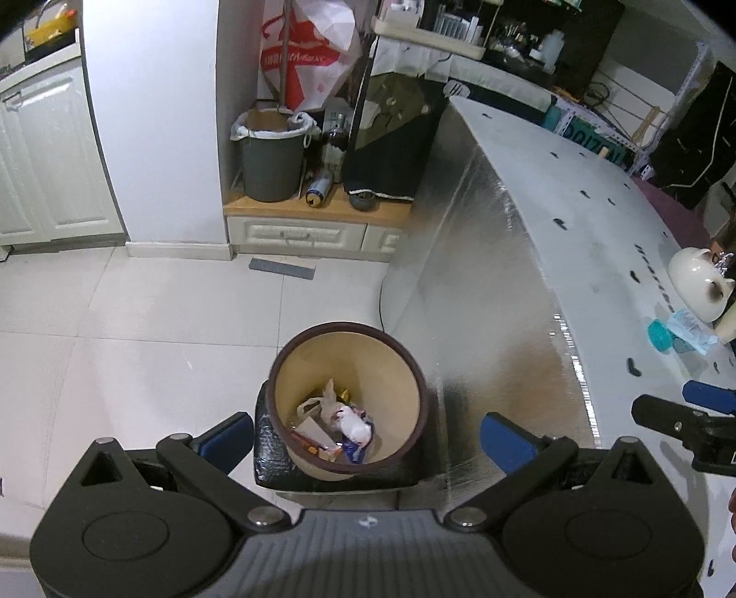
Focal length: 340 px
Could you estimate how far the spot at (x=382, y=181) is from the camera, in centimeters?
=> 109.6 centimeters.
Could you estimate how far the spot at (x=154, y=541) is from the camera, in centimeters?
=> 4.5 centimeters.
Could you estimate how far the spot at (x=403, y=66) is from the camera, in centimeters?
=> 74.0 centimeters.
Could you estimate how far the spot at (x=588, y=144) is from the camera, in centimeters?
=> 85.9 centimeters.
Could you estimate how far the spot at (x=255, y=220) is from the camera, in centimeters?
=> 109.1 centimeters.
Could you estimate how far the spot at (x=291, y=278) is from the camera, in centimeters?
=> 122.0 centimeters.
